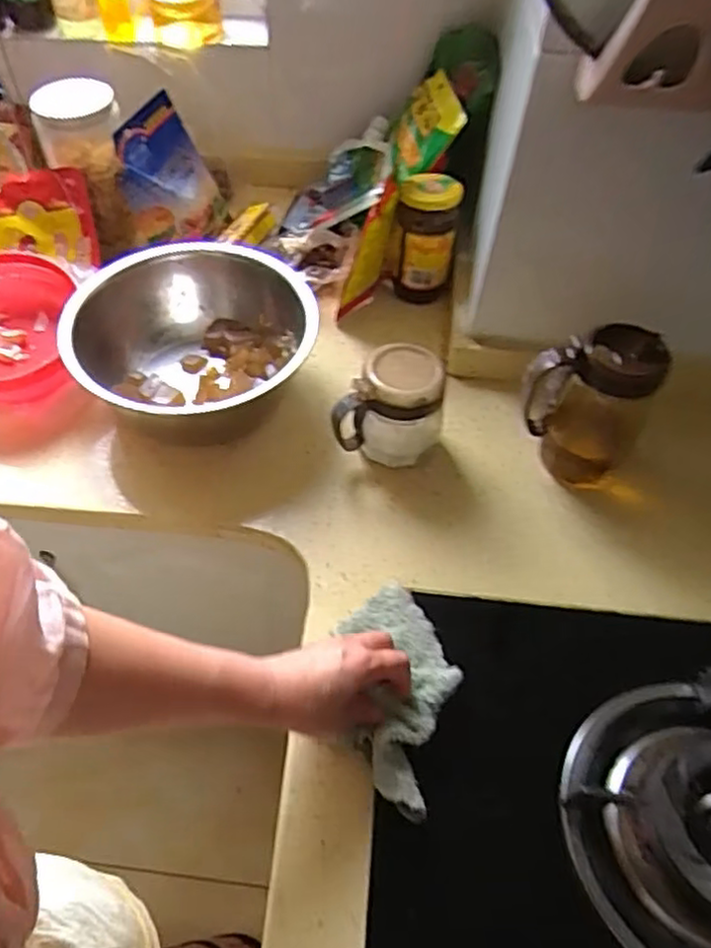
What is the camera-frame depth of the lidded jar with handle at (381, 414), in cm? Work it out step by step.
Edges: (392, 343), (392, 468)
True size across the line of sight ≈ 12.2 cm
Size in pixels = 468 − 343 = 125 px
Focal length ≈ 680 px
Depth = focal length × true size / size in pixels = 680 × 12.2 / 125 = 66.4 cm
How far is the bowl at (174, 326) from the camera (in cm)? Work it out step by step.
Edges: (56, 331), (318, 331)
True size across the line of sight ≈ 27.9 cm
Size in pixels = 318 − 56 = 262 px
Depth = focal length × true size / size in pixels = 680 × 27.9 / 262 = 72.4 cm
